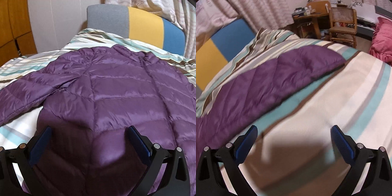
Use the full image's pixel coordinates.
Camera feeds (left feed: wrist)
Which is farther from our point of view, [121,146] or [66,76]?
[66,76]

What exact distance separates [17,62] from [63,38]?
0.96 metres

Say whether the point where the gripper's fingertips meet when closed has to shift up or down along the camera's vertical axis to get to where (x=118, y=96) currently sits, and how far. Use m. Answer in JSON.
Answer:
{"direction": "up", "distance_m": 0.042}

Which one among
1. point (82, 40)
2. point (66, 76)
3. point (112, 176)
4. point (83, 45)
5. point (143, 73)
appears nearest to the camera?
point (112, 176)

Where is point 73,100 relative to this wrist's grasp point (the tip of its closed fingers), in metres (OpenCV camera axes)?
(-0.025, -0.035, 0.010)

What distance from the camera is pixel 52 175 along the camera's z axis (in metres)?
0.07

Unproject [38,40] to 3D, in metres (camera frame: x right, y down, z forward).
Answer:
(-0.900, -0.925, 1.034)

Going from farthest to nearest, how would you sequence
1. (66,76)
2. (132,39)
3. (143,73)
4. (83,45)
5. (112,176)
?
(132,39) > (83,45) > (143,73) > (66,76) > (112,176)

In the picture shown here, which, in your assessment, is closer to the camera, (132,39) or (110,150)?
(110,150)

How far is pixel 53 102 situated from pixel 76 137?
6.7 cm

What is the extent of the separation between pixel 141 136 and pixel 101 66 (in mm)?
170

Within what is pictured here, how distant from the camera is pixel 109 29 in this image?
66.3cm

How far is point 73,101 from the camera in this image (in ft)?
0.45

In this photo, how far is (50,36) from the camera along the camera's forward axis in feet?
3.31

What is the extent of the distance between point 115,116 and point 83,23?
1225 millimetres

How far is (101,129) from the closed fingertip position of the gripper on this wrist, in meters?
0.03

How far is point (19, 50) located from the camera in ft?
2.59

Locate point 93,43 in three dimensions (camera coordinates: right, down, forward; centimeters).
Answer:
(-2.0, -28.2, 42.7)

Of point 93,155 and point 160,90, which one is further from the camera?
point 160,90

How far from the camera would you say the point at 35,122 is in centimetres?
13.5

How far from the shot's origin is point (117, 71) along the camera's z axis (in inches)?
7.86

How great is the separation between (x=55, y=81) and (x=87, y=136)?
0.382 ft

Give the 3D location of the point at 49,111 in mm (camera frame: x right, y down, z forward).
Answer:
(-72, 20, 125)

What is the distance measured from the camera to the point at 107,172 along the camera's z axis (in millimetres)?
79

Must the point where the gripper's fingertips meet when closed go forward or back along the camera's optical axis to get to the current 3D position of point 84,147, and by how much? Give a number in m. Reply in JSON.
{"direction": "back", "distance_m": 0.030}

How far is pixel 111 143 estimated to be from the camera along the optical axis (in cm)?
9.6

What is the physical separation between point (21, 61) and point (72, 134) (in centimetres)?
45.0
